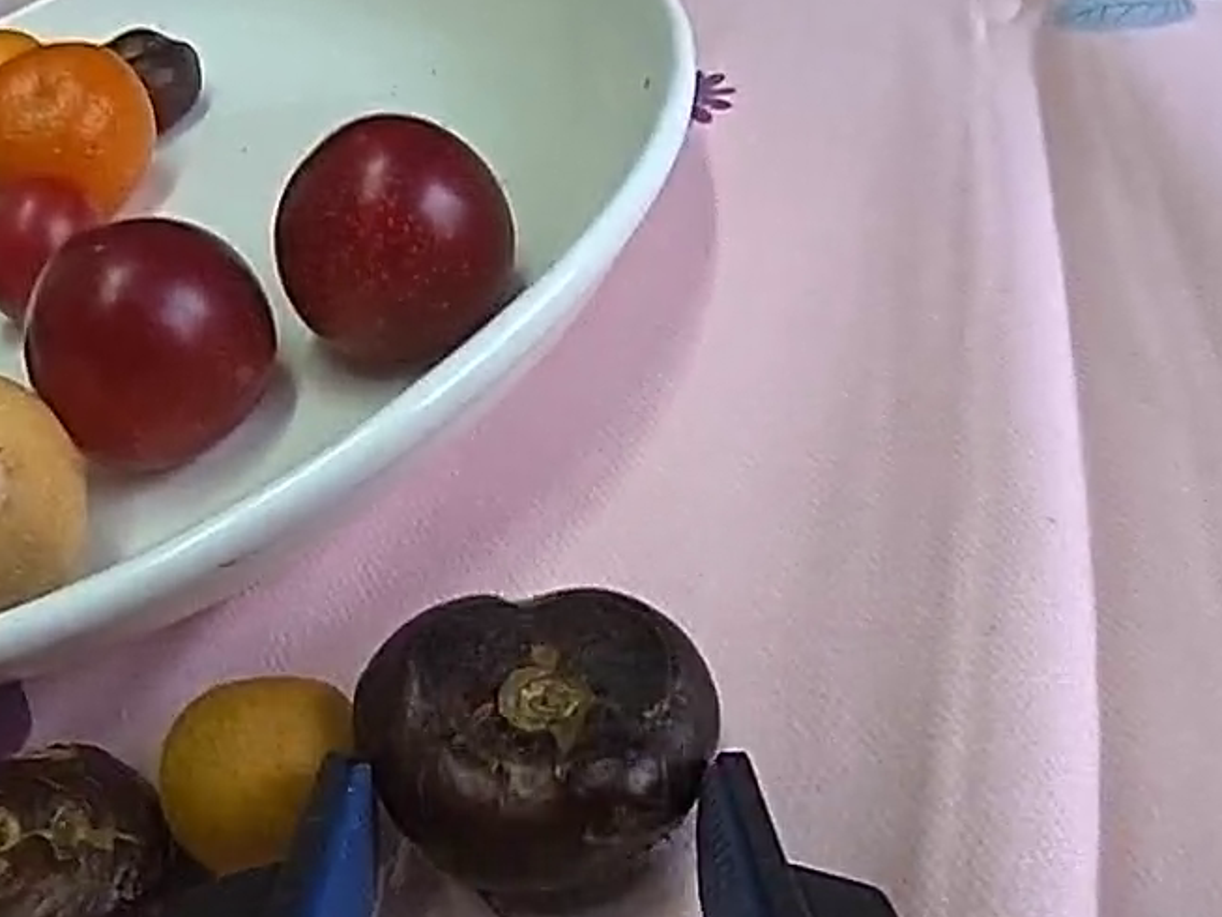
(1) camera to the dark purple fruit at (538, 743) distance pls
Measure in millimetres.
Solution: approximately 116 mm
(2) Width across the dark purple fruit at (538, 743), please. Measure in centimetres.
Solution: approximately 3.6 cm
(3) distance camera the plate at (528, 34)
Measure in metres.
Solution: approximately 0.242 m
